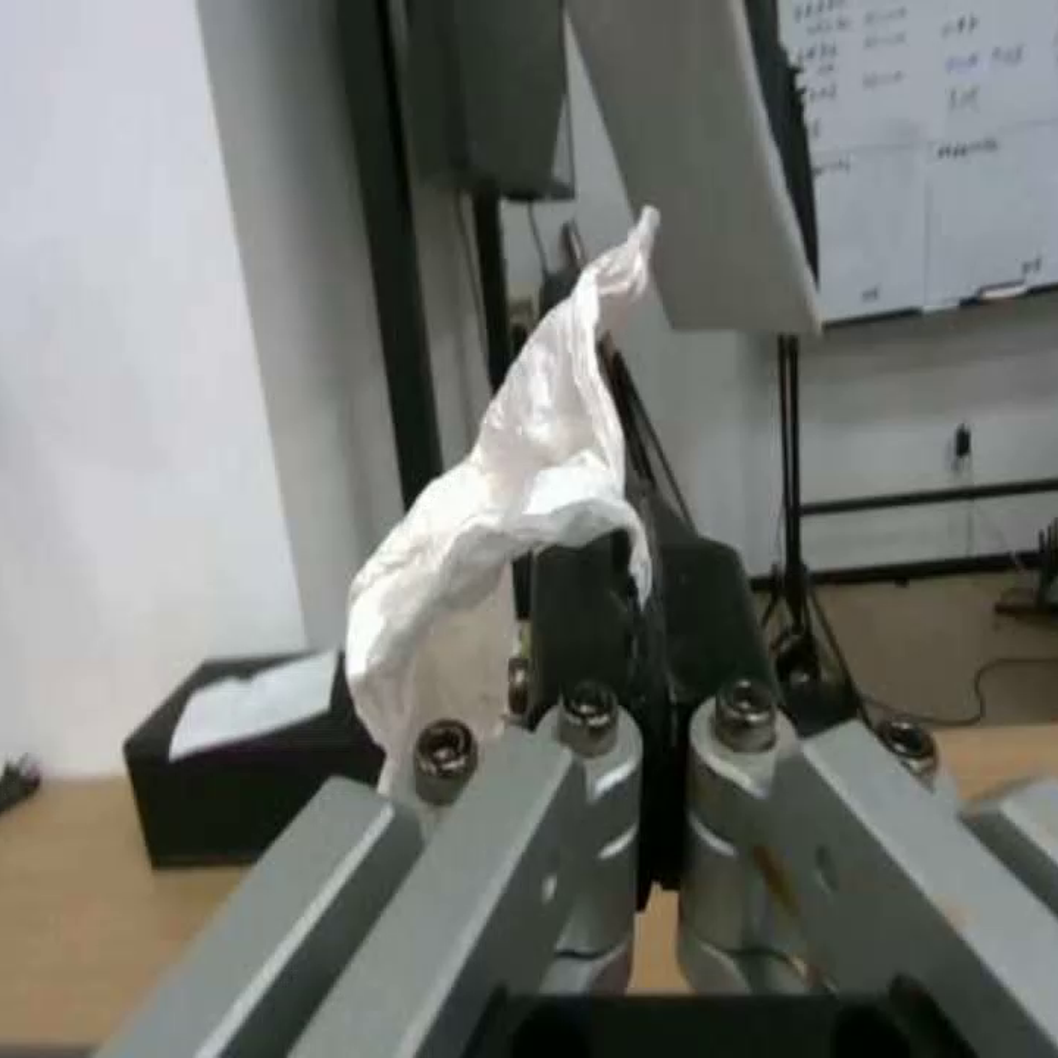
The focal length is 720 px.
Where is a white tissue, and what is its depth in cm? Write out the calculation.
Position in the image: (231, 710)
Opposite edges: (177, 726), (332, 681)
Size in pixels = √((332 - 177)² + (726 - 681)²) = 161 px
Physical size ≈ 12.9 cm
Distance from the camera = focal length × physical size / size in pixels = 720 × 12.9 / 161 = 57.7 cm
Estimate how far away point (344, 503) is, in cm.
75.7
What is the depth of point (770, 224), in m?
1.441
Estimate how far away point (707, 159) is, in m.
1.485
